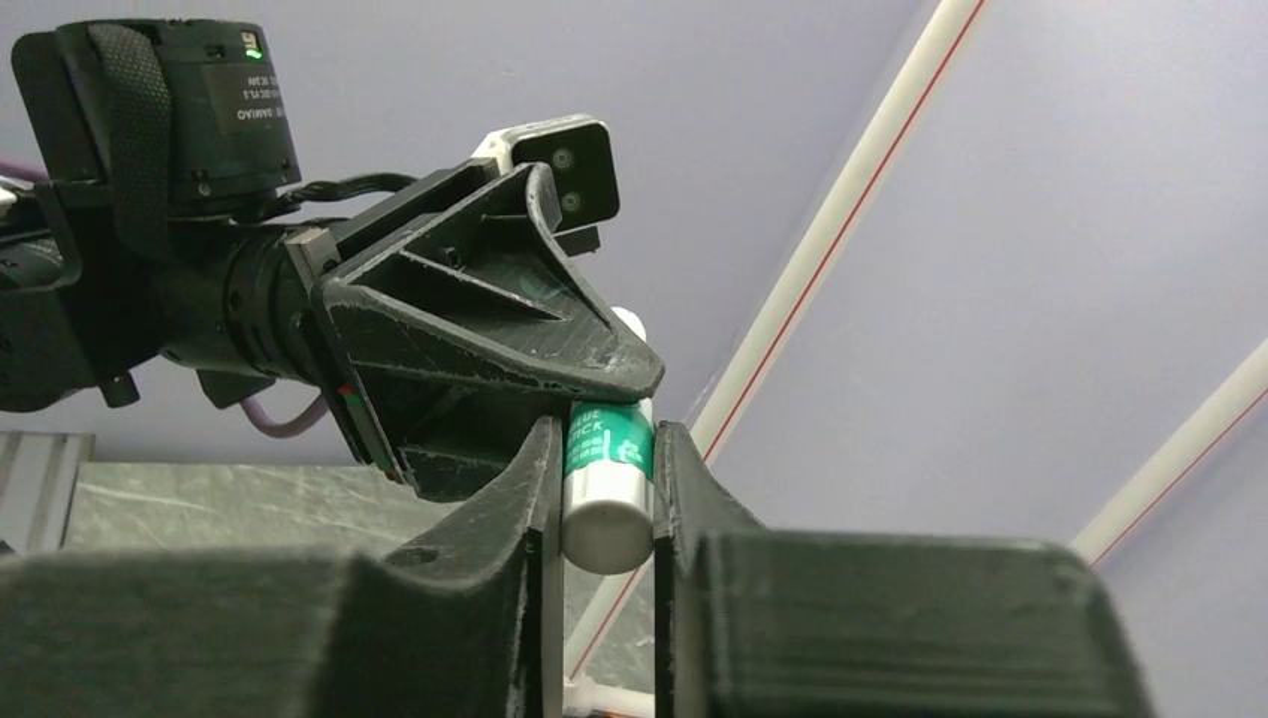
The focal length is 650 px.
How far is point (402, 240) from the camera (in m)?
0.17
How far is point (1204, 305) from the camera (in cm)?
54.5
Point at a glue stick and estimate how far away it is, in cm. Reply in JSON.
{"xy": [604, 539], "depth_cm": 12.1}
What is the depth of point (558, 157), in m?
0.26
